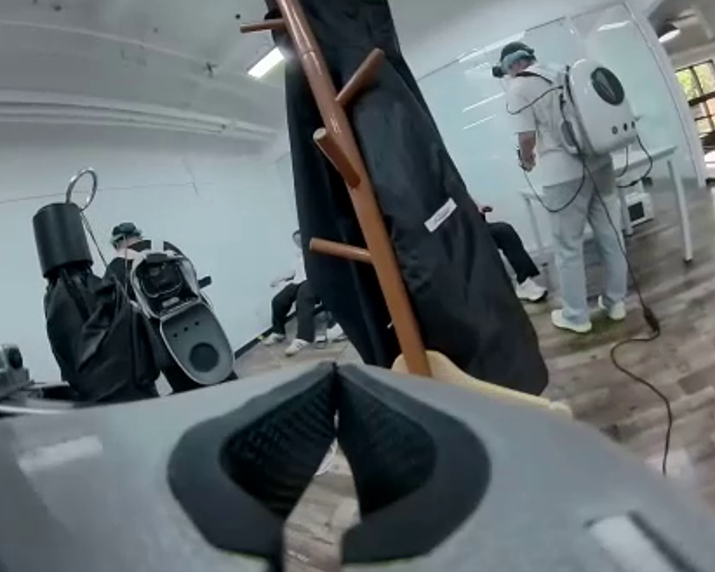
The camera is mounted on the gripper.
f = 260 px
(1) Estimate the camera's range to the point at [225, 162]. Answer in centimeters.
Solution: 320.3
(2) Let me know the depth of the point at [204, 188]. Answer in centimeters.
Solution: 289.6
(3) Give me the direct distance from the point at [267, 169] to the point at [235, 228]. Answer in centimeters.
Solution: 133.8
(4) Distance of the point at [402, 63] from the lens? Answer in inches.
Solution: 12.7
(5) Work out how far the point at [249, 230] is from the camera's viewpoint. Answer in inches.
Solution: 134.9
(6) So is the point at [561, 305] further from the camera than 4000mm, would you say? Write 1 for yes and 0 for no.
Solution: 0
